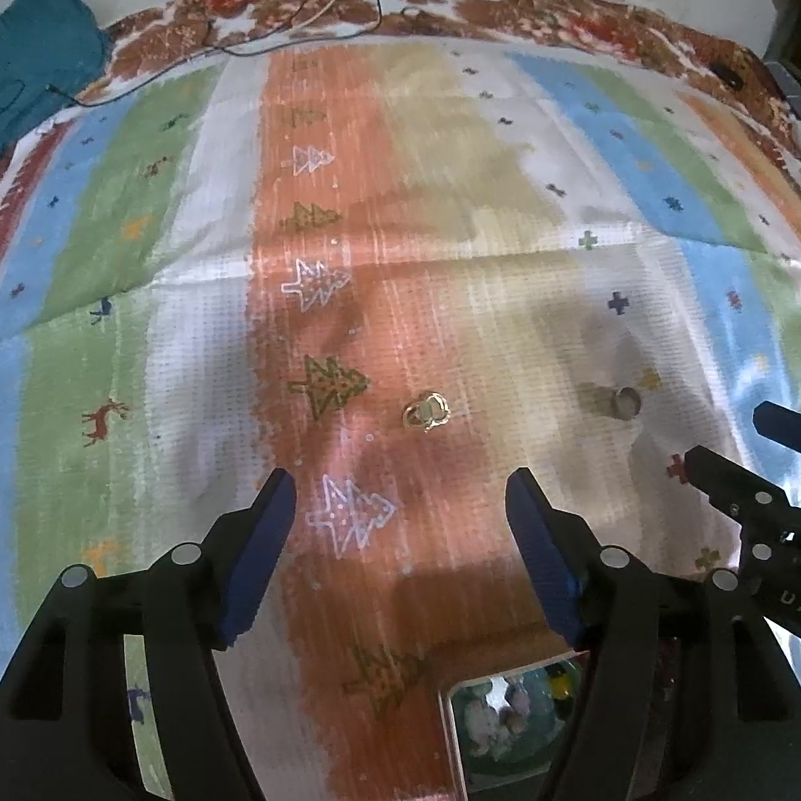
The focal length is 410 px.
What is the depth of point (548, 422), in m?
0.210
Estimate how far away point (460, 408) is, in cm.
21.1
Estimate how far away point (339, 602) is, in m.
0.162
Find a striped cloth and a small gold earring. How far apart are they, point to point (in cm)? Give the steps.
Striped cloth: at (141, 363), depth ≈ 20.5 cm
Small gold earring: at (426, 411), depth ≈ 20.9 cm
Difference across the image ≈ 16.7 cm
Depth difference = 20.9 - 20.5 = 0.4 cm
Total distance = √(difference across the image² + depth difference²) = √(16.7² + 0.4²) = 16.7 cm
